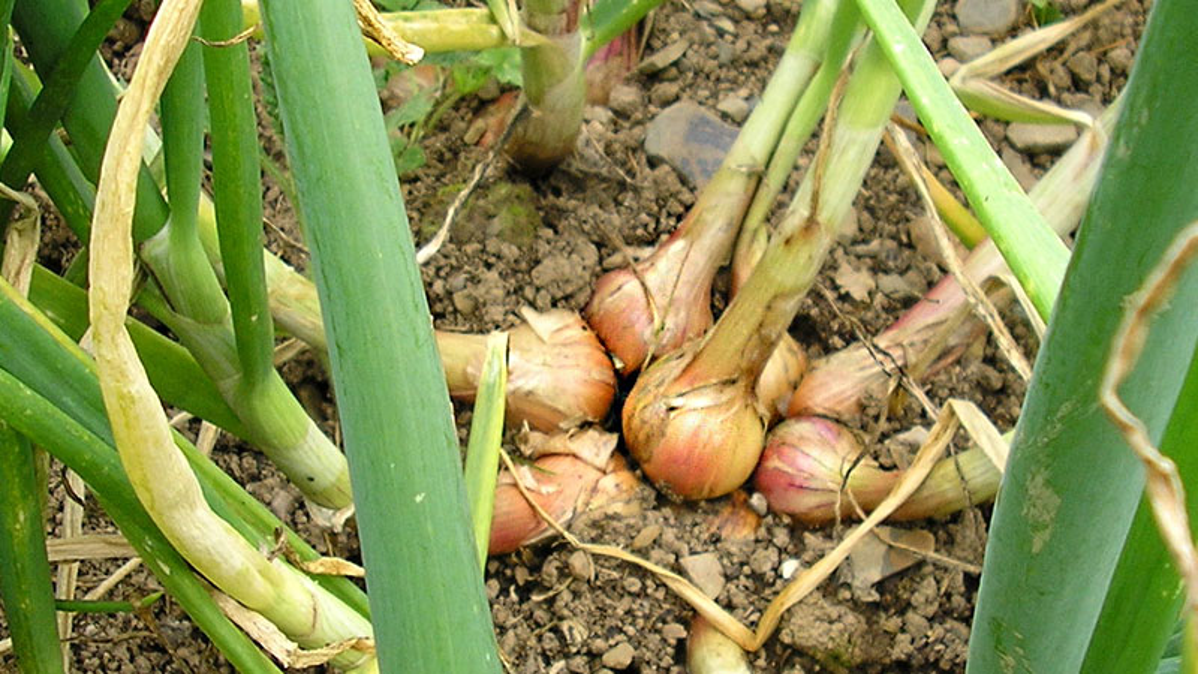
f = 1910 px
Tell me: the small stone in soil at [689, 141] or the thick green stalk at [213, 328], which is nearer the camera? the thick green stalk
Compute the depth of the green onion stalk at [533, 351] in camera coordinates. about 57.1 cm
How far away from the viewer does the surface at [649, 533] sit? about 56.0 cm
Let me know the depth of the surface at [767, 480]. about 56.2 cm
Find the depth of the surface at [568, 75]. about 58.1 cm
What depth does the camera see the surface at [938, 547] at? about 56.6 cm
